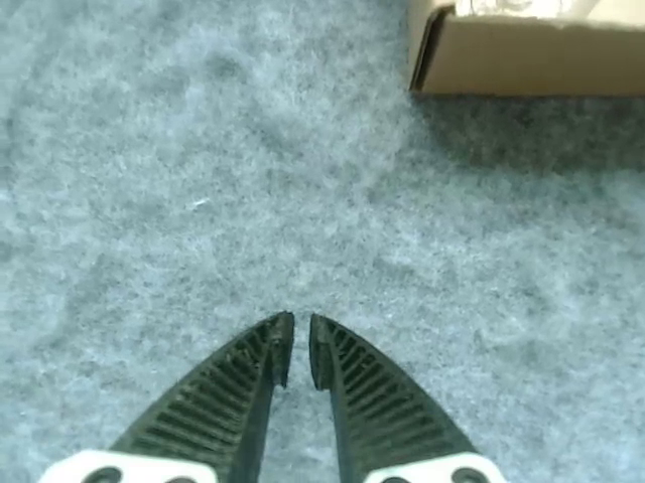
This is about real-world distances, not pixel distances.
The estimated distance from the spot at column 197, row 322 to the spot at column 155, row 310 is 1.3 cm.
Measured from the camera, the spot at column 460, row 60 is 12.3 cm away.
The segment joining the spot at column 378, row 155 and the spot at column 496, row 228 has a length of 4.2 cm.
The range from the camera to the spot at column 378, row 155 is 14.2 cm.
